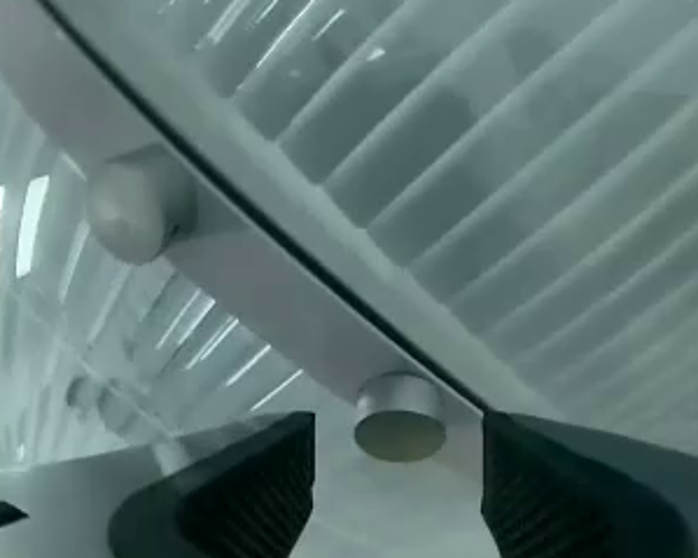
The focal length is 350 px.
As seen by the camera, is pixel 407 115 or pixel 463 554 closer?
pixel 407 115

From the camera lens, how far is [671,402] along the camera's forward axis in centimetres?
12.1

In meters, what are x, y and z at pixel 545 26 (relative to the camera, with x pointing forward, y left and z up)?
(0.073, -0.052, 0.069)

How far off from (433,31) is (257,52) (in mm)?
52

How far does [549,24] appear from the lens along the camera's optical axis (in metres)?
0.07

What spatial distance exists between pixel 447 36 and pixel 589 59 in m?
0.04

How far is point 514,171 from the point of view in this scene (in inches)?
3.74

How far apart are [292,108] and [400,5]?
0.04m

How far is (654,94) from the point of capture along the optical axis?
0.07 metres

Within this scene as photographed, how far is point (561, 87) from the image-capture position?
0.261 feet

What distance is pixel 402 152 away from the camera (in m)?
0.10

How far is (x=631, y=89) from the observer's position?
2.91 inches

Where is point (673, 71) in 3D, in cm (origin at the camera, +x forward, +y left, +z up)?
(6.7, -9.5, 6.0)

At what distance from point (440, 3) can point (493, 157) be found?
0.154 ft

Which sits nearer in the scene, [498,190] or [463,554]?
[498,190]

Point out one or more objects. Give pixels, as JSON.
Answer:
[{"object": "frame knob", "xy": [400, 421]}]

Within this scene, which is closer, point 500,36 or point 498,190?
point 500,36

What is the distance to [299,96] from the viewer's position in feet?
0.32
